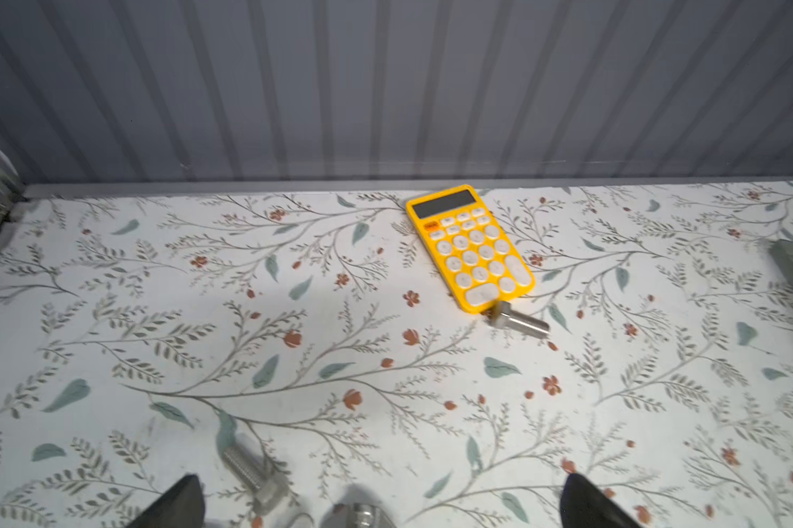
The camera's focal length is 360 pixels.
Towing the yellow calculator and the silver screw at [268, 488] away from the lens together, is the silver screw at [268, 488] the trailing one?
yes
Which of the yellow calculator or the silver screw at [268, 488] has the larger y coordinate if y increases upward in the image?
the yellow calculator
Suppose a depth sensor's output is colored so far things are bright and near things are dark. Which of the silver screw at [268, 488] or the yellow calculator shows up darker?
the silver screw
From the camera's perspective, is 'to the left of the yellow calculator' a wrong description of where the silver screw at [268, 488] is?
no
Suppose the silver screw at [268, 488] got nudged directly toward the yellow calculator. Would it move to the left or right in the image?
right
